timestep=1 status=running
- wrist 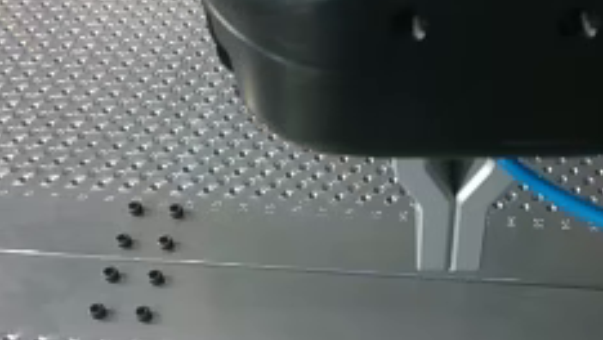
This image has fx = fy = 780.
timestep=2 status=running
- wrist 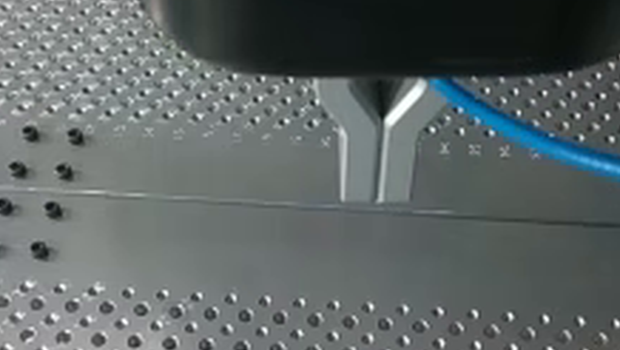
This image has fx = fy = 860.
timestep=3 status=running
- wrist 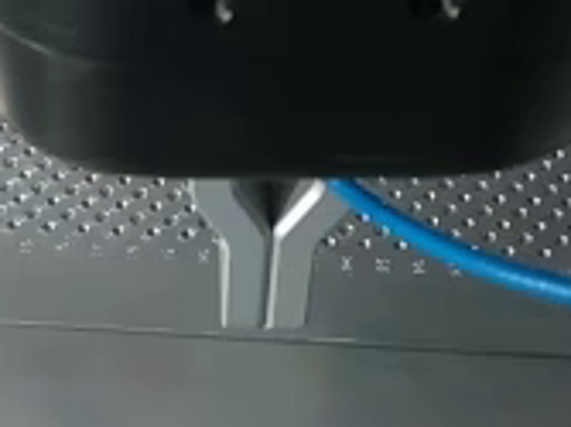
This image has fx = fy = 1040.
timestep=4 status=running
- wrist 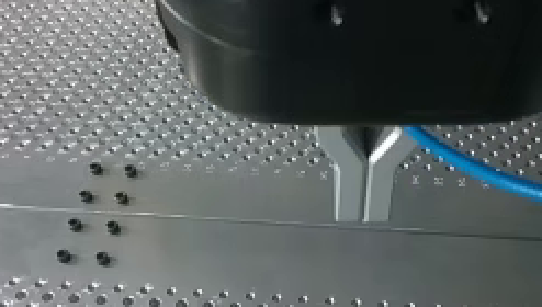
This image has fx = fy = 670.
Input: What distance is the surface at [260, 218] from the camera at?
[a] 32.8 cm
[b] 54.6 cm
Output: [b] 54.6 cm
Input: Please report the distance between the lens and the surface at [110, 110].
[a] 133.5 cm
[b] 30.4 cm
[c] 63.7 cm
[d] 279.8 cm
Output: [c] 63.7 cm
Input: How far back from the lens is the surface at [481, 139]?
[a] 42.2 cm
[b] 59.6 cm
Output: [b] 59.6 cm
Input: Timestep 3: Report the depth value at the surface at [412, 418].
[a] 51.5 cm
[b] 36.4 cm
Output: [a] 51.5 cm
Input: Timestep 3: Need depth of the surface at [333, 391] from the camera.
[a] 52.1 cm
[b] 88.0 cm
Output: [a] 52.1 cm
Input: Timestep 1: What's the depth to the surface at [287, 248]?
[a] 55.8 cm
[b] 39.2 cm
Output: [a] 55.8 cm
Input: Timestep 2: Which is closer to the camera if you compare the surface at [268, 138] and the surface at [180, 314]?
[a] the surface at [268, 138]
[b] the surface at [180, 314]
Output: [b] the surface at [180, 314]
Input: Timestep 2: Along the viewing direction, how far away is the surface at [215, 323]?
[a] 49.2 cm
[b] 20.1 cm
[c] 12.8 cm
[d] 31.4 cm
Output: [a] 49.2 cm
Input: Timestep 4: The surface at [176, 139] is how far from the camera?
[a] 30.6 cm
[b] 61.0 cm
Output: [b] 61.0 cm
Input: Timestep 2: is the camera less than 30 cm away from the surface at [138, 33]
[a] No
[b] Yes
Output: [a] No
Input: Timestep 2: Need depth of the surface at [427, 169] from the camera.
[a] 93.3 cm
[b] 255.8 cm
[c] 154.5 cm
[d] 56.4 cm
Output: [d] 56.4 cm
